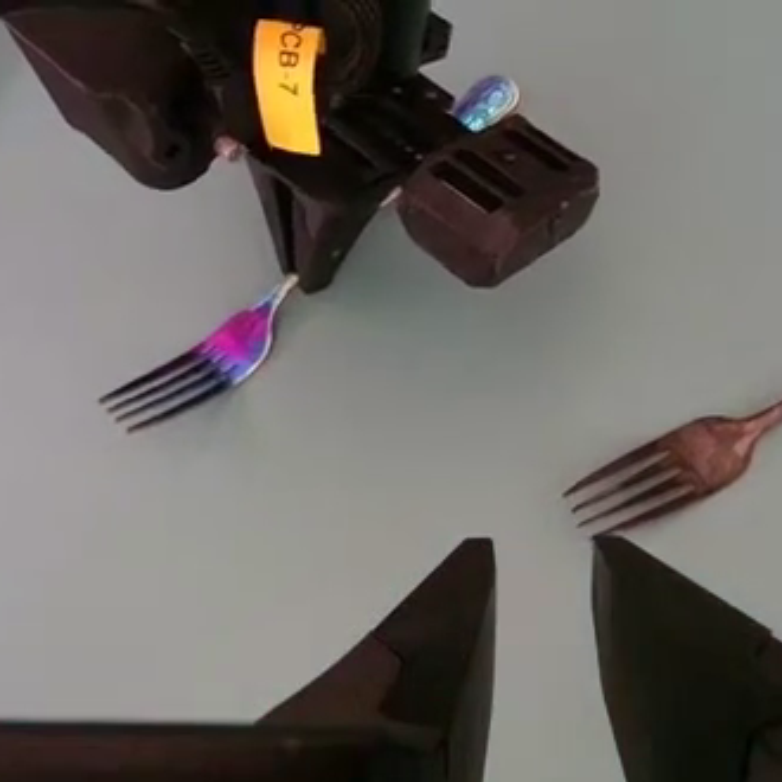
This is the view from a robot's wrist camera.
tool tip to the fork at (686, 463) along axis	14.5 cm
the fork at (686, 463) left-right relation to gripper	Right
